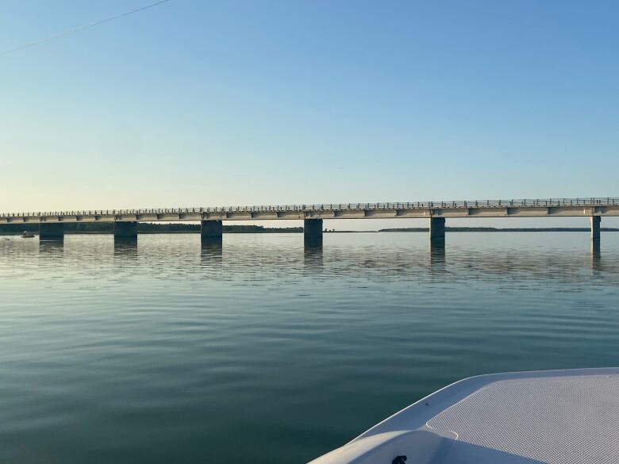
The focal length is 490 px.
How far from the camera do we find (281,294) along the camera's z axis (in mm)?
22234

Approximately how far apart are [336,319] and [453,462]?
1134cm

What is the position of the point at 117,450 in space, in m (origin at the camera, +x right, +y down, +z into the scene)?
(-2.30, 2.62, 5.86)

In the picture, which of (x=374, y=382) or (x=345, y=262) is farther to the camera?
(x=345, y=262)

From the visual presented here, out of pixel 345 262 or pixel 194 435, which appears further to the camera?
pixel 345 262

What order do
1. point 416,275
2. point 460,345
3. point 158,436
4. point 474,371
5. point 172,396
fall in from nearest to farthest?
point 158,436, point 172,396, point 474,371, point 460,345, point 416,275

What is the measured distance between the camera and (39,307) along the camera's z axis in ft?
62.0

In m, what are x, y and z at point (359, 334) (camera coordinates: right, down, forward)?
(1.35, 2.75, 13.07)

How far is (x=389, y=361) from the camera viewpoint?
10086 millimetres

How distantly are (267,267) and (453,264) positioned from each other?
16.0 meters

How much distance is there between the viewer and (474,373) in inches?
361

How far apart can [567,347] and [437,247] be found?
64.6m

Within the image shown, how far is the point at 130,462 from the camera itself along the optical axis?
18.1 ft

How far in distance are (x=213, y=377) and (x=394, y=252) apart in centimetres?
5925

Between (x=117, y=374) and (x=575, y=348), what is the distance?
33.4 ft

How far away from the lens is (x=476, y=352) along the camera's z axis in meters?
11.0

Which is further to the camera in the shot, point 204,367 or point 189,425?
point 204,367

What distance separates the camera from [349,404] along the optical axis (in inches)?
290

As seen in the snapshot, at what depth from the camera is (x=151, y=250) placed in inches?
2808

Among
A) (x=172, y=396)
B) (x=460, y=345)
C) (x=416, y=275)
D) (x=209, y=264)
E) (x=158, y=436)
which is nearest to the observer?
(x=158, y=436)

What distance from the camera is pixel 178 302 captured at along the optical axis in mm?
19781

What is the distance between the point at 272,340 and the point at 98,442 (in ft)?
21.4

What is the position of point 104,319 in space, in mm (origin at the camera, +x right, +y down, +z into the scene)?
(-6742, 2869, 16016)
